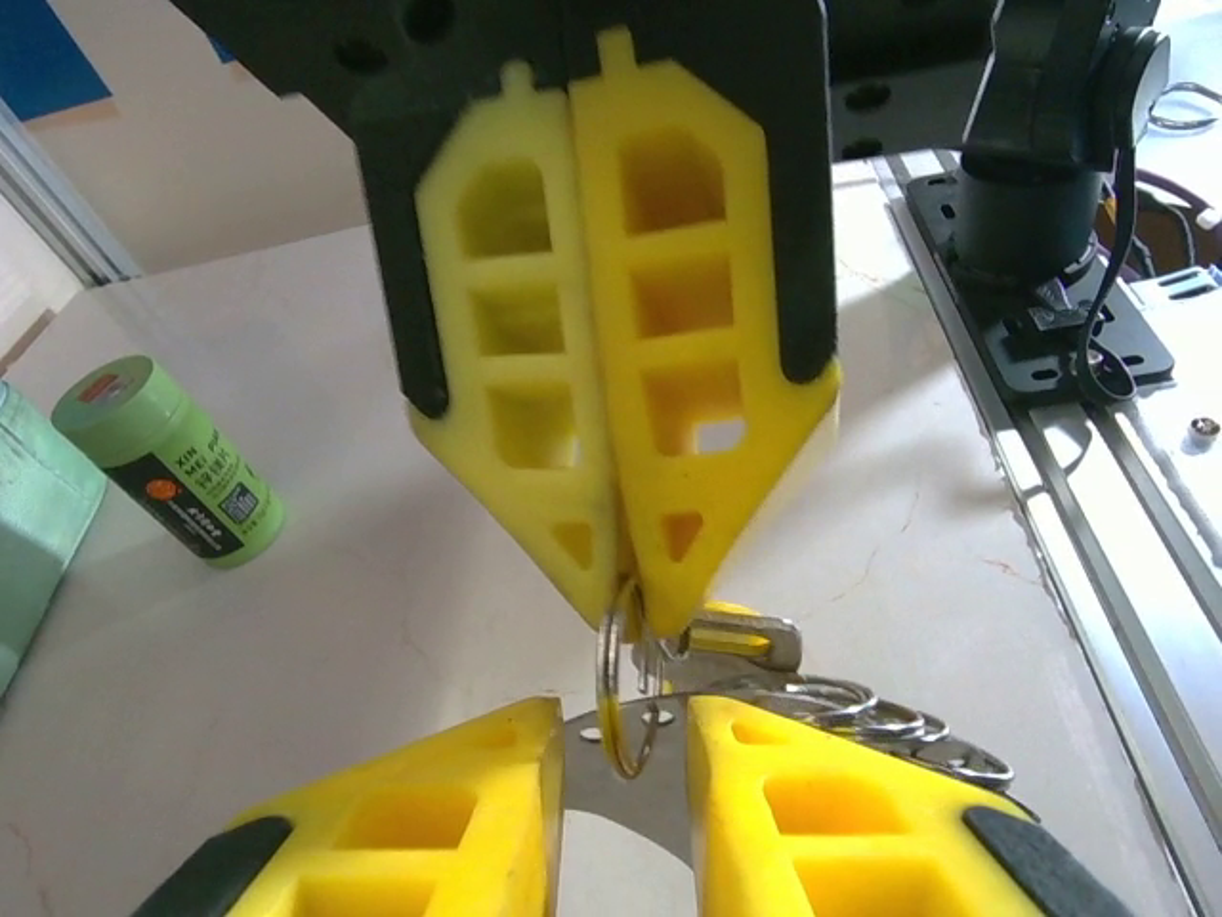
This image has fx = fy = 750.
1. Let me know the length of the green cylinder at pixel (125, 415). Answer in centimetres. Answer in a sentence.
The longest measurement of the green cylinder at pixel (125, 415) is around 11.4 centimeters.
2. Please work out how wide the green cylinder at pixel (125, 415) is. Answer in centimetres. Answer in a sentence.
Width-wise, the green cylinder at pixel (125, 415) comes in at 4.8 centimeters.
